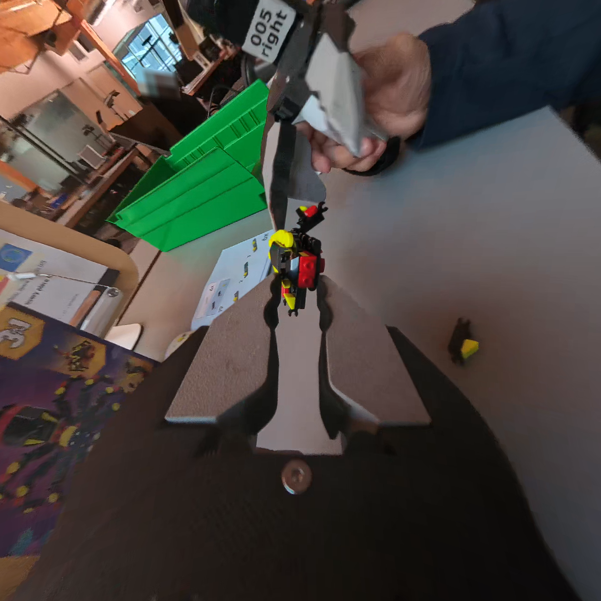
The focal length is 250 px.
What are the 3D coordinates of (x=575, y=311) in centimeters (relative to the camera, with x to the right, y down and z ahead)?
(14.0, 0.6, 12.9)

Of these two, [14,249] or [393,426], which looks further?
[14,249]

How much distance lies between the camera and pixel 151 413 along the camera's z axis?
0.065 m

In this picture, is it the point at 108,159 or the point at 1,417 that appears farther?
the point at 108,159

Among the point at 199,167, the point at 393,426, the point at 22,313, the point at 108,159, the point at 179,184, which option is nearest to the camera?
the point at 393,426

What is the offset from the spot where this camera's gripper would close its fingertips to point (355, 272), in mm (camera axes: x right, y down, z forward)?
(48, -10, 67)

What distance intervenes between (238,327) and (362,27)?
0.774 meters

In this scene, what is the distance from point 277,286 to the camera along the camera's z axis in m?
0.122

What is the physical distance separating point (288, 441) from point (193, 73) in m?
4.179

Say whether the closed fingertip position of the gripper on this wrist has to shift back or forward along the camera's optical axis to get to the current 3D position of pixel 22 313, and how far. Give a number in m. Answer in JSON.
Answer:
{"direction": "forward", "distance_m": 0.042}

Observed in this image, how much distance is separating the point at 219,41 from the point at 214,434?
4.741 m

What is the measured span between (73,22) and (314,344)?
8.436m

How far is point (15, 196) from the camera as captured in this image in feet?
15.251

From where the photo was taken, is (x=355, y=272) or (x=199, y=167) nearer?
(x=355, y=272)

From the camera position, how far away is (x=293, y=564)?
0.040 meters

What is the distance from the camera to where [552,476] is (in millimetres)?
104

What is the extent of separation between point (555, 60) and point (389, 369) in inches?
10.89

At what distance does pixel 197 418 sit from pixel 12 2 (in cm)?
777.1

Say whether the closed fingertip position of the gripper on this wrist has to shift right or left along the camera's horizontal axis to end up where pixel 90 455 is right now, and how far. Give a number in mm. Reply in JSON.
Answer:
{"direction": "left", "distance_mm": 47}

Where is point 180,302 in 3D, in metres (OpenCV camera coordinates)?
(-0.169, 0.003, 0.356)

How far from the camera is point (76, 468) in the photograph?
0.639 feet

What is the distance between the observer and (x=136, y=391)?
7.0cm

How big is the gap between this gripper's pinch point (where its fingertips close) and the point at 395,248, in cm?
10.3

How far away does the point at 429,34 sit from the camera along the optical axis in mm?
203

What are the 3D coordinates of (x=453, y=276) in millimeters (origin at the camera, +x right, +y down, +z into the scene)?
(104, -17, 172)

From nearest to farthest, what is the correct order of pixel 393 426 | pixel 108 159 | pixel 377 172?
1. pixel 393 426
2. pixel 377 172
3. pixel 108 159

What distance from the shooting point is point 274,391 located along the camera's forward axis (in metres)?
0.079
